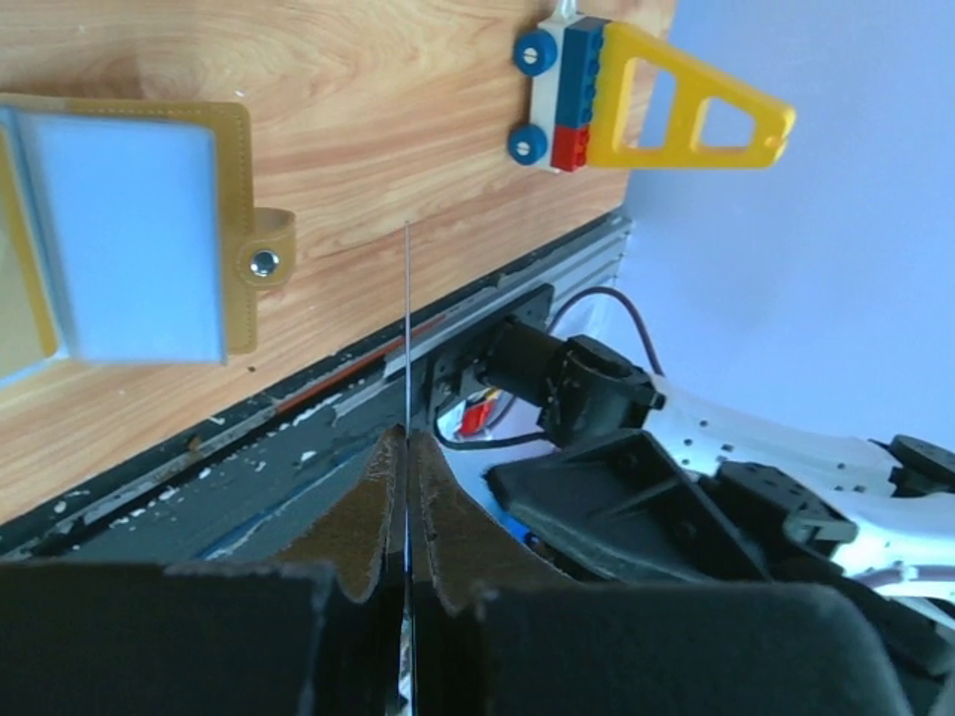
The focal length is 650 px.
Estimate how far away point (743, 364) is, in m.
0.76
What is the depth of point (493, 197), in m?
0.49
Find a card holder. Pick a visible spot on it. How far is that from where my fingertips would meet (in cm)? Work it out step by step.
Where the fingertips would meet: at (407, 440), depth ≈ 14.9 cm
Card holder: at (105, 185), depth ≈ 20.6 cm
Forward = object depth − fingertip depth = 20.6 − 14.9 = 5.7 cm
Right of the fingertips ≈ -9.8 cm
Down from the fingertips ≈ -7.5 cm
Straight-line distance = √(forward² + right² + down²) = √(5.7² + (-9.8)² + (-7.5)²) = 13.6 cm
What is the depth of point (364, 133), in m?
0.35
